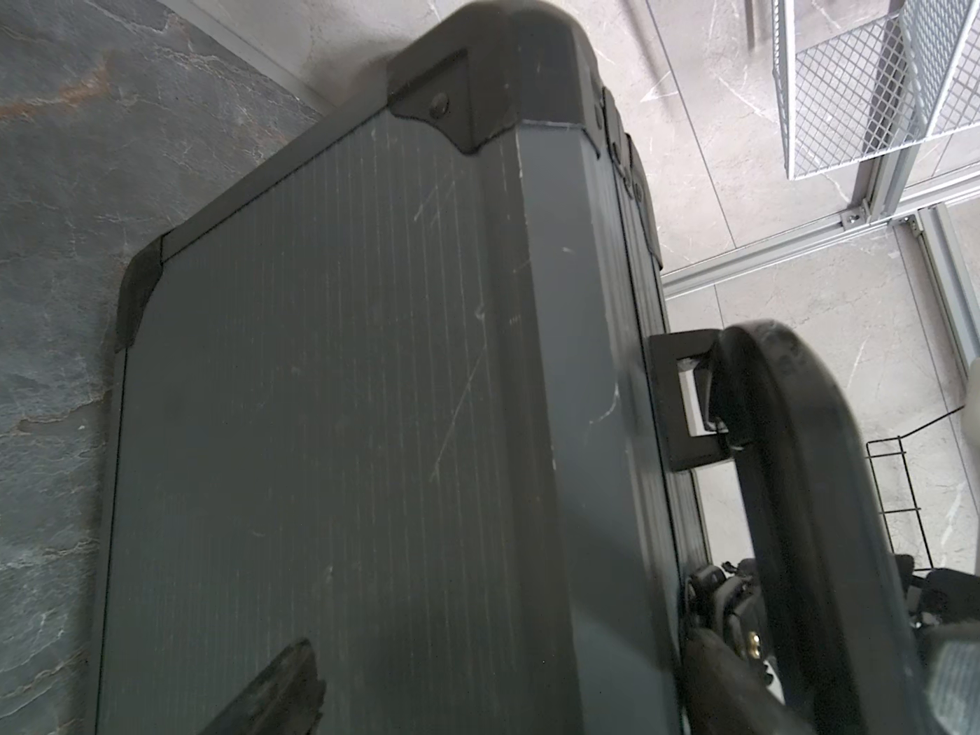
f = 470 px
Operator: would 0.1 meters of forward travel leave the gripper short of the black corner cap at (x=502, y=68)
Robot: no
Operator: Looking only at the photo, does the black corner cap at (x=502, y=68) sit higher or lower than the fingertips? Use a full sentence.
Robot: The black corner cap at (x=502, y=68) is higher in the photo.
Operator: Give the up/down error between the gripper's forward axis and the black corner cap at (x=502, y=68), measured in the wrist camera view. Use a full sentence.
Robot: In the end effector frame, the vertical misalignment between the approach axis and the black corner cap at (x=502, y=68) is 0.105 meters up.
